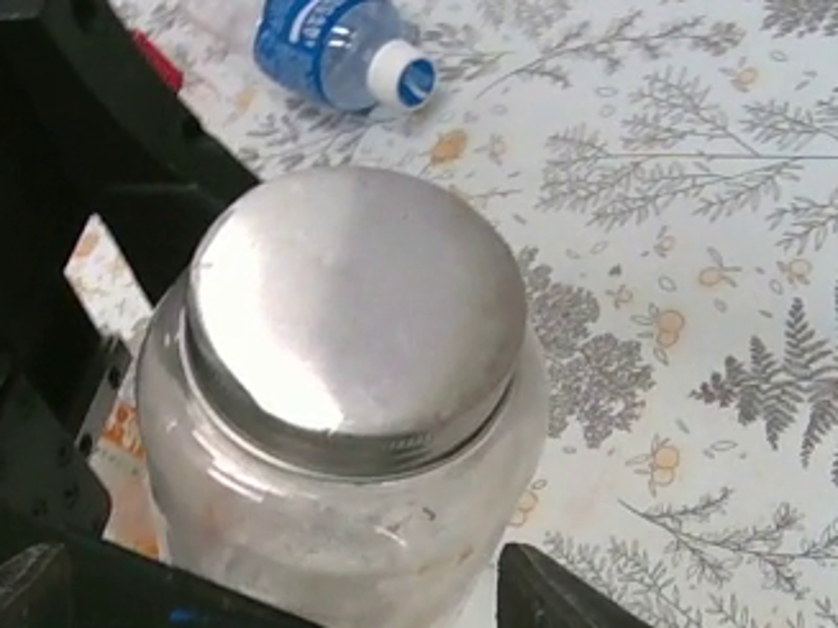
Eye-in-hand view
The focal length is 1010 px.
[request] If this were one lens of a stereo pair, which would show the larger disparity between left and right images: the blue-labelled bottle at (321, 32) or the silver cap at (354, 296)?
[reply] The silver cap.
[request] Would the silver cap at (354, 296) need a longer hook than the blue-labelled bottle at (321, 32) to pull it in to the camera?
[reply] No.
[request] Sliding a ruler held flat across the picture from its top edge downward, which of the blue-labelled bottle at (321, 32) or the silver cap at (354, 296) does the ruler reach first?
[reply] The blue-labelled bottle.
